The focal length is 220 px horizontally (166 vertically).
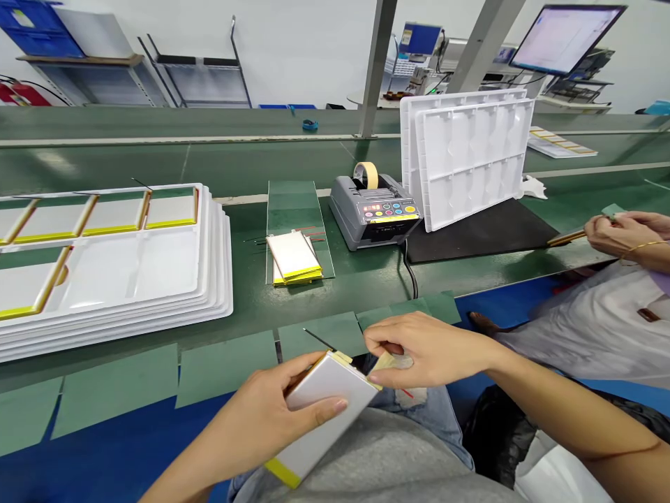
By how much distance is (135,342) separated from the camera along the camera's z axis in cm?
33.2

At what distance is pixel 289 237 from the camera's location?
405 mm

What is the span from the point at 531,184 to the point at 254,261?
0.914 m

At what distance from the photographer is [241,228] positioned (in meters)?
0.480

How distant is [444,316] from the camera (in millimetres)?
386

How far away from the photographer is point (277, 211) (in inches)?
20.55

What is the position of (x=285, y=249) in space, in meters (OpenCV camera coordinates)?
(-0.085, -0.005, 0.384)

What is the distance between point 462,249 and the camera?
46.3 centimetres

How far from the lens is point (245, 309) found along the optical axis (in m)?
0.363

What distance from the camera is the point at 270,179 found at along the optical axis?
2.074 ft

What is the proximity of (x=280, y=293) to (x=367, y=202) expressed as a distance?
0.252 meters

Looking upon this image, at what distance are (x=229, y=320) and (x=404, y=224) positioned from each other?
1.151 ft

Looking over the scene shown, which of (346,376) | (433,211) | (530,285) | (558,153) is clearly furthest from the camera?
(530,285)

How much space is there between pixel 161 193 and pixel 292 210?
9.39 inches

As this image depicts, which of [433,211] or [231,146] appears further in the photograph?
[231,146]

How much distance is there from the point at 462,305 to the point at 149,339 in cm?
131.7

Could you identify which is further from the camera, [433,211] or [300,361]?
[433,211]

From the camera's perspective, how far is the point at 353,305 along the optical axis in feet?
1.223

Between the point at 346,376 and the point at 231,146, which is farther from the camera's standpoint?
the point at 231,146

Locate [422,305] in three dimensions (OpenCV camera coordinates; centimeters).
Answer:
(14.9, 12.2, 36.5)

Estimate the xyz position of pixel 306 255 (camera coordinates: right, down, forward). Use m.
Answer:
(-0.048, 0.009, 0.380)

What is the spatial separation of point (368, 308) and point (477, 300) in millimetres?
1165

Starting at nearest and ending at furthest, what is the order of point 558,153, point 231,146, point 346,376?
point 346,376, point 231,146, point 558,153
